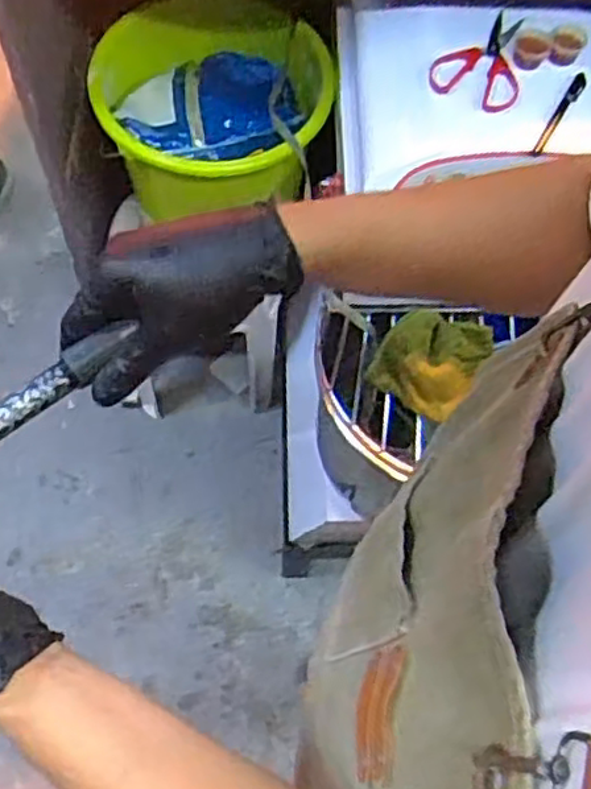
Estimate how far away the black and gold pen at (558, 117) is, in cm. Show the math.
Edges: (585, 74), (533, 155)
Actual size across the view ≈ 10.8 cm
Apparent size = √((585 - 533)² + (155 - 74)²) = 96 px
Focal length ≈ 810 px
Distance = focal length × actual size / apparent size = 810 × 10.8 / 96 = 91.1 cm
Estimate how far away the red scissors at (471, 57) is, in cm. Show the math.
Edges: (501, 10), (500, 112)
Actual size across the view ≈ 11.9 cm
Apparent size = √((501 - 500)² + (112 - 10)²) = 102 px
Distance = focal length × actual size / apparent size = 810 × 11.9 / 102 = 94.5 cm
